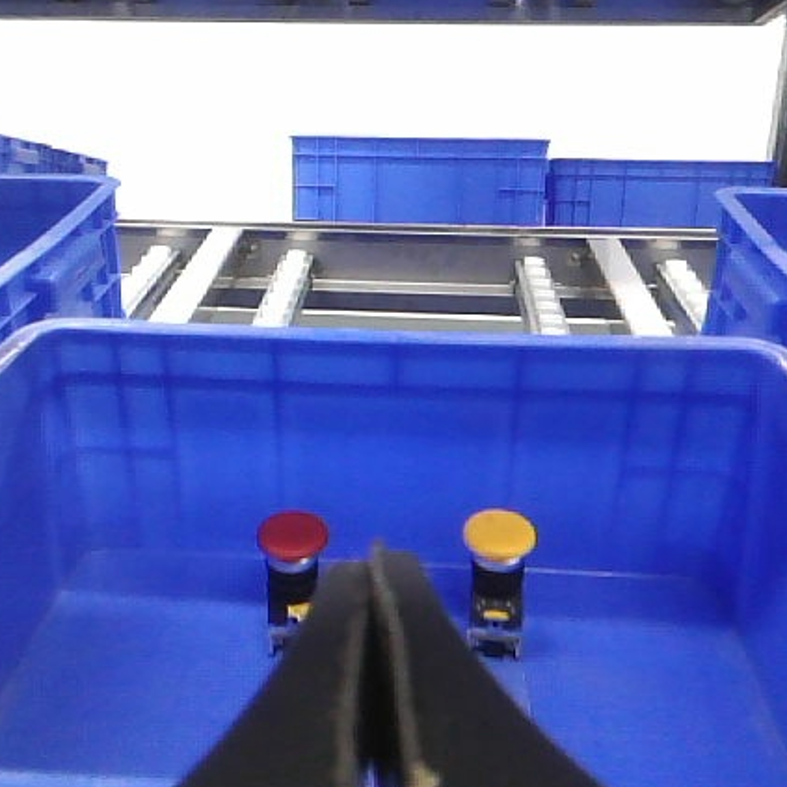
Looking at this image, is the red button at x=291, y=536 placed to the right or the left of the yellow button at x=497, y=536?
left
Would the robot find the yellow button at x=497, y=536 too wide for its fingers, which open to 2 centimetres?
Yes.
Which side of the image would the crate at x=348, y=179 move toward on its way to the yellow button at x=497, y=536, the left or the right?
right
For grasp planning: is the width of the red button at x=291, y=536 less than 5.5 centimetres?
Yes.
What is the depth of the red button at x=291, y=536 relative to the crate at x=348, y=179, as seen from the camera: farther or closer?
closer
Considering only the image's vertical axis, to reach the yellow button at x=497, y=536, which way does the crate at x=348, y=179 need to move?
down
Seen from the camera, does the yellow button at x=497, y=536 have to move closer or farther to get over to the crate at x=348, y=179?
farther
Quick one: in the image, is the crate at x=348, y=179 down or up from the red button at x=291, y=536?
up
